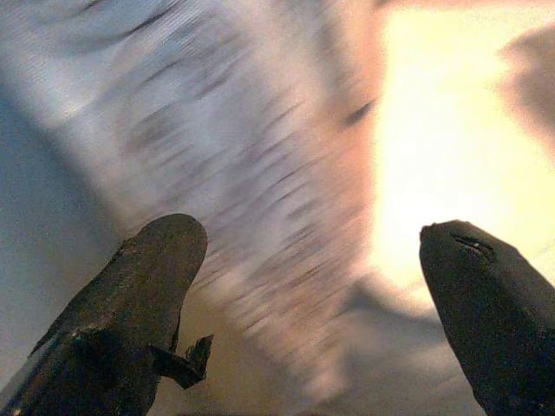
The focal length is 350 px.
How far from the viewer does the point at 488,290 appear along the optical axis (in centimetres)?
7.1

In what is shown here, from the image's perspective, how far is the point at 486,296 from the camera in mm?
71

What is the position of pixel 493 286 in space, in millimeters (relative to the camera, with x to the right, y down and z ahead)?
(41, 15, 69)

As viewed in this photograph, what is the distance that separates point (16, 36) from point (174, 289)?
0.14 m

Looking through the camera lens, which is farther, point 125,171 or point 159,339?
point 125,171

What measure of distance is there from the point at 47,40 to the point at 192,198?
95mm

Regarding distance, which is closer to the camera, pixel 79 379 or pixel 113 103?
pixel 79 379

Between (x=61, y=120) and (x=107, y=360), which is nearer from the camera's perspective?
(x=107, y=360)

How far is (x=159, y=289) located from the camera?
7.4 cm

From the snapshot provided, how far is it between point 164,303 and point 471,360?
68mm

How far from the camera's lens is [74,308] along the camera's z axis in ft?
0.21

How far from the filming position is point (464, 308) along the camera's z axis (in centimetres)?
7.9

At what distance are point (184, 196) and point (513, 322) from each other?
164 millimetres

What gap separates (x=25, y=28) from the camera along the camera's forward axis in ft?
0.48

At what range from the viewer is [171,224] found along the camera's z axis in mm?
92

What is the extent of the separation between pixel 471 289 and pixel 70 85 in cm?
17.7

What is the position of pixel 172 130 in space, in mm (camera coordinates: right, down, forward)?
(-56, -41, 182)

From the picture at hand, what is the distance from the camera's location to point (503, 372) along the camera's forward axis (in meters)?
0.07

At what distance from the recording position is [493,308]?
69mm

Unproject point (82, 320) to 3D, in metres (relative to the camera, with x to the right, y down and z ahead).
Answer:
(-0.033, 0.018, 0.060)
